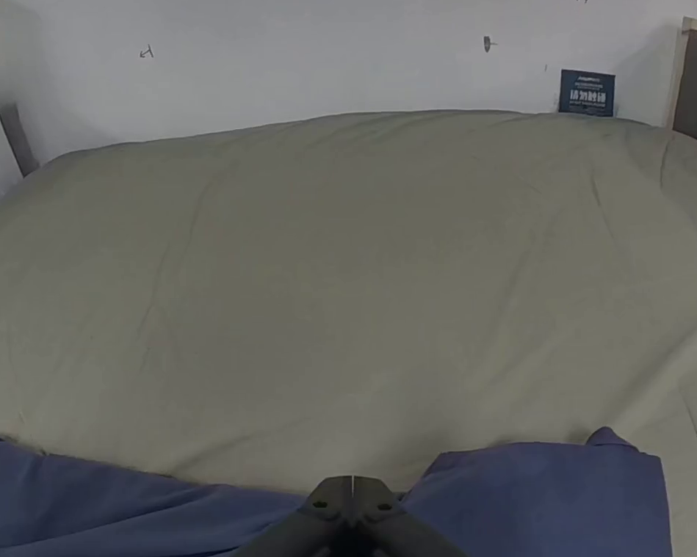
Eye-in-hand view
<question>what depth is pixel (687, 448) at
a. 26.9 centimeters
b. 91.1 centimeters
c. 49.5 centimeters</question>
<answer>a</answer>
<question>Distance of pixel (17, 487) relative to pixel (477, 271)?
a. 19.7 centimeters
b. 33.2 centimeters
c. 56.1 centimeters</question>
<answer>c</answer>
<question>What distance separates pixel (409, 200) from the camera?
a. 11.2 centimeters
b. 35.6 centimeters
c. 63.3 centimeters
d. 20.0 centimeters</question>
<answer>c</answer>
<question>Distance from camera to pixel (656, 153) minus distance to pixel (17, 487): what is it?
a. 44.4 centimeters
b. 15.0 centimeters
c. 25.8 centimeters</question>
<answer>a</answer>
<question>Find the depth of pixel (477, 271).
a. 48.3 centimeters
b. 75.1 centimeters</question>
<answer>a</answer>
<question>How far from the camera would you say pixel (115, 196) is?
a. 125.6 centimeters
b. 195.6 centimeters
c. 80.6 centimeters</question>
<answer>c</answer>
